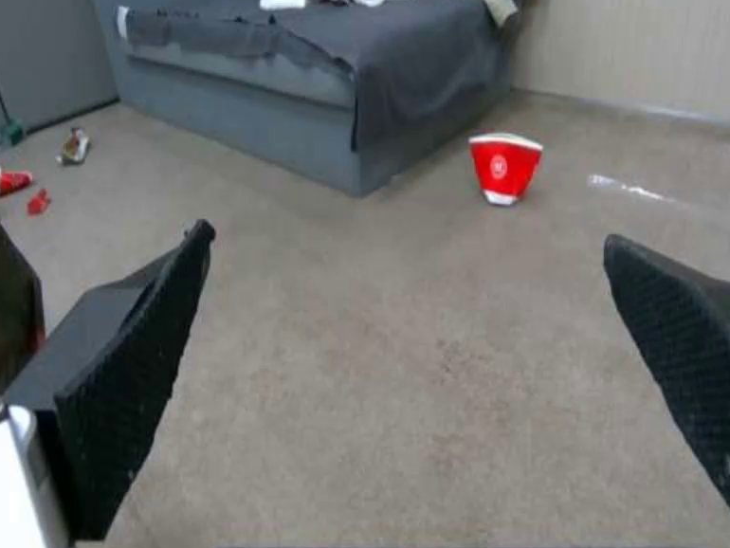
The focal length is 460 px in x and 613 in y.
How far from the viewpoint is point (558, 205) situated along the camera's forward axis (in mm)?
964

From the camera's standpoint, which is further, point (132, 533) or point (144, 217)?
point (144, 217)

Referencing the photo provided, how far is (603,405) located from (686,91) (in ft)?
3.05

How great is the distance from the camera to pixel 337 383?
0.68 meters

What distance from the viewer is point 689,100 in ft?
3.88

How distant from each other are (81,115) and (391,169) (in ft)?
4.74

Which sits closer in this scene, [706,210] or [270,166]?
[706,210]

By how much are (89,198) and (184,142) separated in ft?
1.09

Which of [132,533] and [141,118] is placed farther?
[141,118]

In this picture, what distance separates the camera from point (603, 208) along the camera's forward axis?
93.6 centimetres

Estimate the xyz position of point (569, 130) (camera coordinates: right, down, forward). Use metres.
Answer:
(0.550, -0.289, 1.227)

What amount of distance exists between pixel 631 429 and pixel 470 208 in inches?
20.23

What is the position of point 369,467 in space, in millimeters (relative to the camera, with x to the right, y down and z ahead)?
(6, 179, 573)

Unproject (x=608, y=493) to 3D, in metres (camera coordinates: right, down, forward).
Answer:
(0.268, 0.181, 0.506)

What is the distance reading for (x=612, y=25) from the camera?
4.060 feet

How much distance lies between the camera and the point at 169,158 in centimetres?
141.5

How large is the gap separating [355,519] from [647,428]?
0.36 metres

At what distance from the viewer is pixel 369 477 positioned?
1.851ft

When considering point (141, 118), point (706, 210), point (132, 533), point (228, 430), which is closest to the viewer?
point (132, 533)

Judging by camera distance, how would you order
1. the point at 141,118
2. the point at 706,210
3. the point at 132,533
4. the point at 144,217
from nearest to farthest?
1. the point at 132,533
2. the point at 706,210
3. the point at 144,217
4. the point at 141,118

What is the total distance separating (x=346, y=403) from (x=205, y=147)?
101.5 centimetres

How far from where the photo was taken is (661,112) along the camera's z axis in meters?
1.24

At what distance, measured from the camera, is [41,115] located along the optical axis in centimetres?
176.9
